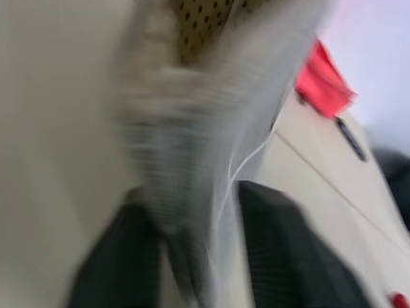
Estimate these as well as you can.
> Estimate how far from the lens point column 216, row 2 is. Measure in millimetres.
approx. 107 millimetres
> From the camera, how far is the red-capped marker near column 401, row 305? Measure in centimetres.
approx. 36.9 centimetres
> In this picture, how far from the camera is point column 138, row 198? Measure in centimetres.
approx. 7.3 centimetres
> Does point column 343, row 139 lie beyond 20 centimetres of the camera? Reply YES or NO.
YES
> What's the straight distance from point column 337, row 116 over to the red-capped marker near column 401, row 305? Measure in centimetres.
approx. 29.9 centimetres
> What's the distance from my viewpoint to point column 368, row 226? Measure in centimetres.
approx. 41.6 centimetres
